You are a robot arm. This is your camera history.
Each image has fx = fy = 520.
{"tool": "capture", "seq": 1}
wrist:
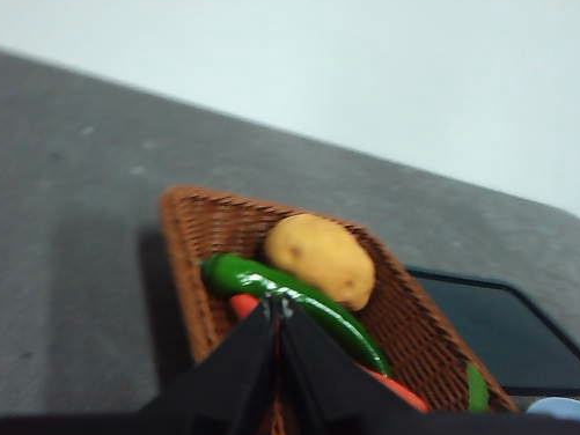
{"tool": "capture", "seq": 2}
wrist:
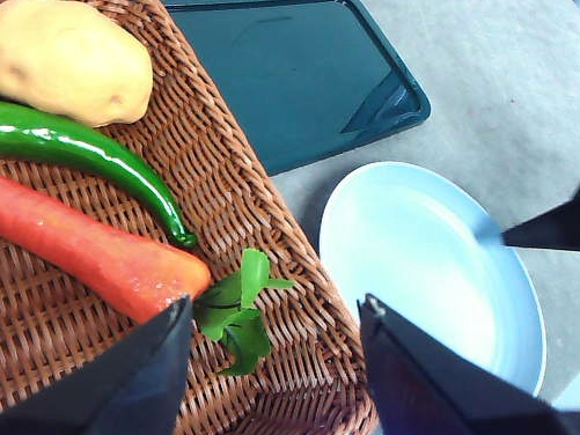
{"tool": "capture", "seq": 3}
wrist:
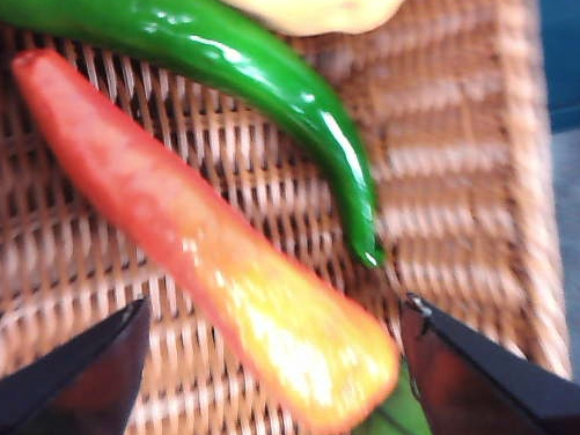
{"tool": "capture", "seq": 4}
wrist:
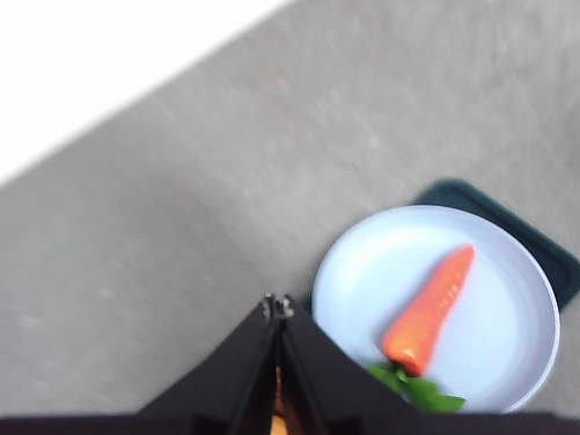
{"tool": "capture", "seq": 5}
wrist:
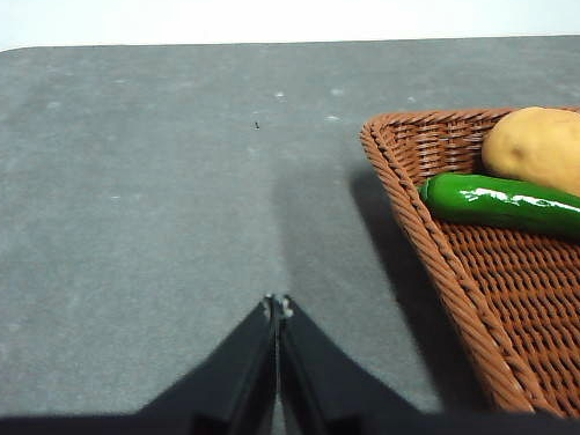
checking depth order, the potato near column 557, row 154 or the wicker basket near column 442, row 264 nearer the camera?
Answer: the wicker basket
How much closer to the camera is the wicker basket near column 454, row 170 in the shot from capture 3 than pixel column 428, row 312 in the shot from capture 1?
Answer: 0.200 m
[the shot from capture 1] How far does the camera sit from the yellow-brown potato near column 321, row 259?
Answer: about 0.374 m
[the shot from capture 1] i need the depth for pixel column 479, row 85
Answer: about 0.902 m
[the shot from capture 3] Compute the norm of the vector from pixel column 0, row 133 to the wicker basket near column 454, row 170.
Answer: about 0.141 m
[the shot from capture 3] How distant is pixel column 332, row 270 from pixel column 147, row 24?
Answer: about 0.106 m
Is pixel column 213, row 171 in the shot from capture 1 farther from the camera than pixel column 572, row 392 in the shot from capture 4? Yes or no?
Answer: yes
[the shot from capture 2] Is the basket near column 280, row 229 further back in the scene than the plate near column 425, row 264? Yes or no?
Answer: no
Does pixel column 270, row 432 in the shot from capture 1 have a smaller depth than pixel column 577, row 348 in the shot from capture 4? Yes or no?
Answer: yes
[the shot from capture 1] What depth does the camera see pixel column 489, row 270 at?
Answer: about 0.664 m
